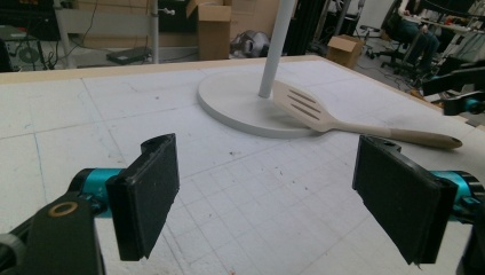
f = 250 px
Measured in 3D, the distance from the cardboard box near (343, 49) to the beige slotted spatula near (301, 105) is 2819 millimeters.
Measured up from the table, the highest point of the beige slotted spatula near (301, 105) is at 45 millimeters.
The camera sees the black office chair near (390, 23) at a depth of 3482 millimeters.
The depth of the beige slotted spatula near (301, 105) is 346 millimeters.
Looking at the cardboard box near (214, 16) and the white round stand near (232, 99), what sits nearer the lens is the white round stand.
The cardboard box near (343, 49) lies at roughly 2784 millimeters from the camera.
